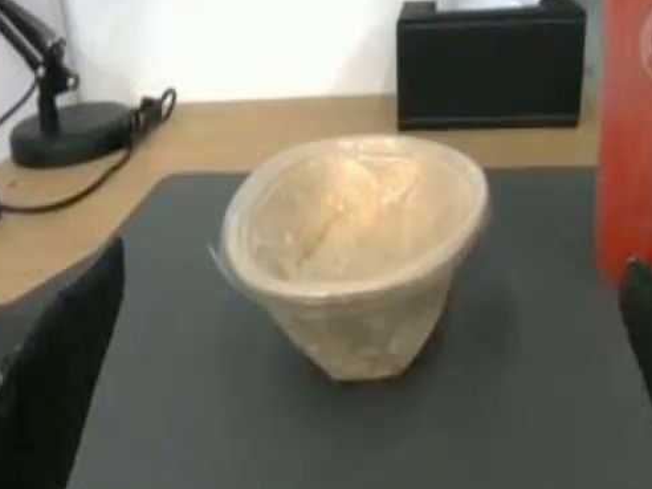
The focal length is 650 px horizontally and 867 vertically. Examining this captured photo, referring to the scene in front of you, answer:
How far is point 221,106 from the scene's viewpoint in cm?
88.2

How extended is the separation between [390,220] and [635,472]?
0.644 ft

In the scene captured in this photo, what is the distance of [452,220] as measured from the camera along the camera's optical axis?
0.385 meters

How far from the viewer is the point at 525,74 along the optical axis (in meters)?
0.696

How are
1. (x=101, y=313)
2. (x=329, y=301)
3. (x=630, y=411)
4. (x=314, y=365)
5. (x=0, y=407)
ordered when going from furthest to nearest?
(x=314, y=365) > (x=630, y=411) > (x=329, y=301) > (x=101, y=313) > (x=0, y=407)

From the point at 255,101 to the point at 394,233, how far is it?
19.51 inches

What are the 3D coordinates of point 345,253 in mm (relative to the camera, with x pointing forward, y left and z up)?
(425, -13, -5)

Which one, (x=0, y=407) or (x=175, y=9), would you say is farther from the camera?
(x=175, y=9)

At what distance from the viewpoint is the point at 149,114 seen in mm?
808

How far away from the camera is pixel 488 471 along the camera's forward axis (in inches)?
11.74

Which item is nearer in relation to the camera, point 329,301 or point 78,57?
point 329,301

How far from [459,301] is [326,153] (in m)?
0.119

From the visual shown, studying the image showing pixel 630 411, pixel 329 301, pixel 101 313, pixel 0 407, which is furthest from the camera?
pixel 630 411

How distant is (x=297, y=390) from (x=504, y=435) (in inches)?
4.44

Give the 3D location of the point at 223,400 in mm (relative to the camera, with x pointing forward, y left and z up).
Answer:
(356, 57, -65)

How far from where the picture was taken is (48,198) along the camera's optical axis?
644mm

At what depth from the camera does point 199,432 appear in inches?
13.27

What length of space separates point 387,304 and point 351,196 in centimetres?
15.4

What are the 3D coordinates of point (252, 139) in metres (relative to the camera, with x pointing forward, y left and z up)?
(0.749, 0.084, 0.090)

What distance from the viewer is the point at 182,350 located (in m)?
0.398

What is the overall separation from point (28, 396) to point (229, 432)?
9.89 inches

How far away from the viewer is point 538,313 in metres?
0.402

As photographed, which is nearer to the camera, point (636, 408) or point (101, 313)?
point (101, 313)
